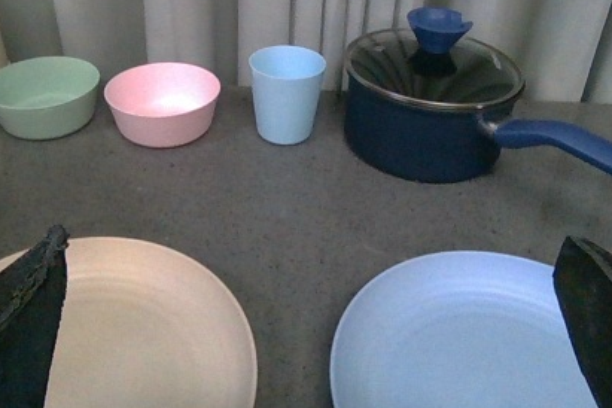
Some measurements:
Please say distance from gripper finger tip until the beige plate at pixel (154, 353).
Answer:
30.7 centimetres
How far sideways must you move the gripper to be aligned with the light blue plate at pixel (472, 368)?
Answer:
Right: 12.9 centimetres
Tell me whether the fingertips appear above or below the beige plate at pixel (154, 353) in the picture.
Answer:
Above
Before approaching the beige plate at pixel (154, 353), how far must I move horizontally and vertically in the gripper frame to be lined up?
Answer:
Left: 7.3 centimetres, then down: 24.3 centimetres
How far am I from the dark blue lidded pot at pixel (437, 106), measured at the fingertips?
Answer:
42.5 centimetres
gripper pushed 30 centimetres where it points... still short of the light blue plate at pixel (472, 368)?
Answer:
No
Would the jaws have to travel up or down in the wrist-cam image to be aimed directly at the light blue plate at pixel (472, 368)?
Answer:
Down
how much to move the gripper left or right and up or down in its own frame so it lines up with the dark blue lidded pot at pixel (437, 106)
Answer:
Right: 14.2 centimetres, then down: 16.9 centimetres
